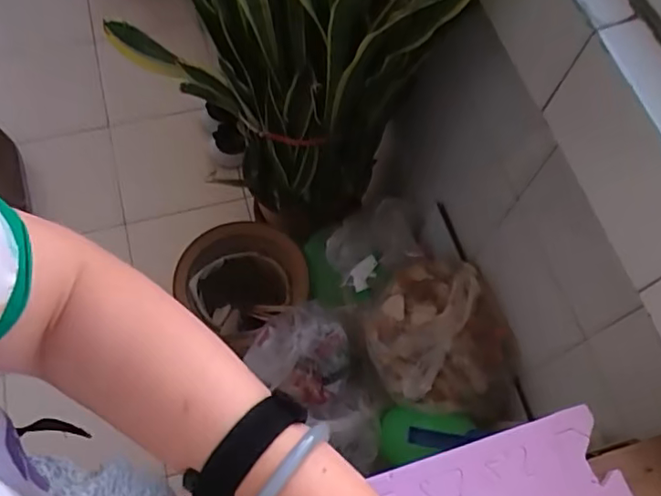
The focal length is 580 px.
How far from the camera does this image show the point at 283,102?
2.654 ft

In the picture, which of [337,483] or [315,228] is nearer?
[337,483]

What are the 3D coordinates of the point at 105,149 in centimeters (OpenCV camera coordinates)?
(-57.1, -25.1, 147.4)

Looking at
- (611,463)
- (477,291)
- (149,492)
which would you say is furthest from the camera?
(477,291)

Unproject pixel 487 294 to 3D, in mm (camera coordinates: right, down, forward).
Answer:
(232, 68, 862)

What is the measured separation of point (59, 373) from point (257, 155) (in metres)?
0.813

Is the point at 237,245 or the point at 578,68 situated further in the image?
the point at 237,245

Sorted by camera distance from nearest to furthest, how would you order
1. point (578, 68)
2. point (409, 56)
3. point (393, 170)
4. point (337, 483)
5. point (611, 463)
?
point (337, 483) → point (611, 463) → point (578, 68) → point (409, 56) → point (393, 170)

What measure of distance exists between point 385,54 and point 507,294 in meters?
0.428

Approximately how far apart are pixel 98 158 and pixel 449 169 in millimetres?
885

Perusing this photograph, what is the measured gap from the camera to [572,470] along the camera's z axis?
46.2 cm

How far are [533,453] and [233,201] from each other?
100.1 centimetres

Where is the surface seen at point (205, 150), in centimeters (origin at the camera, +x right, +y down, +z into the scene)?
(-29.3, -22.9, 136.9)

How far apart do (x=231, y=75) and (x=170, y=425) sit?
557mm

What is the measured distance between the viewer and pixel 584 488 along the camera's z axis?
45.8 cm

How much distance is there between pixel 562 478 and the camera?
459 millimetres

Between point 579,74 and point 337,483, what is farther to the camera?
point 579,74

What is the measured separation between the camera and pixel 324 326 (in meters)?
0.915

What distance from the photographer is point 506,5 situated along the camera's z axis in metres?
0.611

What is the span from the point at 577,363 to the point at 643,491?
278mm

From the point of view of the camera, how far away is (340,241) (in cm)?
110.8

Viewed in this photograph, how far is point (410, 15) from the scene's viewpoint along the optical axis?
605 mm

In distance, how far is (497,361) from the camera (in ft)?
2.804
